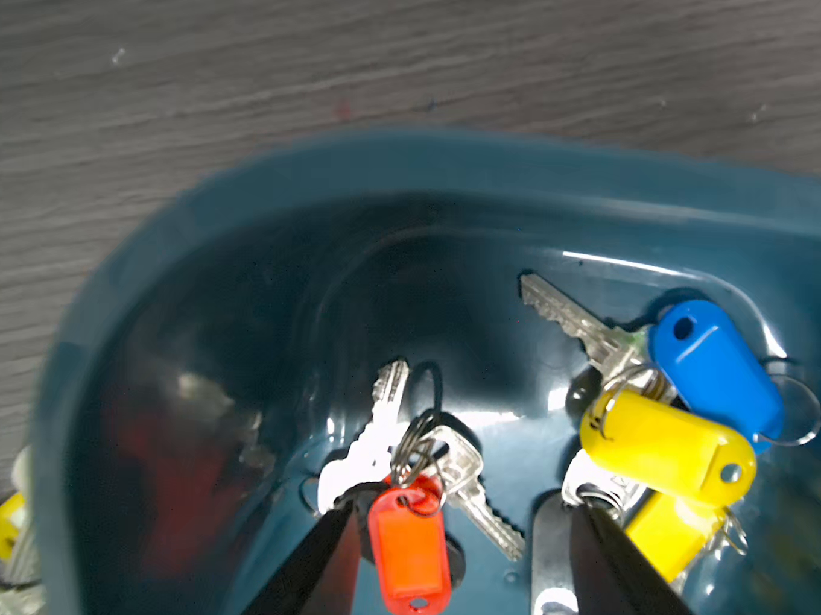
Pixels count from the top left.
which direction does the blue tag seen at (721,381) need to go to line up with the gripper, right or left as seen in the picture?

left

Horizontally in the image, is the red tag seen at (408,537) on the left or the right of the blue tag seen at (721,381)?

left

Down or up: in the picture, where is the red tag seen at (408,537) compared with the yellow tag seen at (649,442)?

down

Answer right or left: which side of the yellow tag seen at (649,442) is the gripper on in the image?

left

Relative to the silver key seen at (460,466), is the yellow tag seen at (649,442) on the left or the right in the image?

right

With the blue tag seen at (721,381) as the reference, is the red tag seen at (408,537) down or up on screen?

down

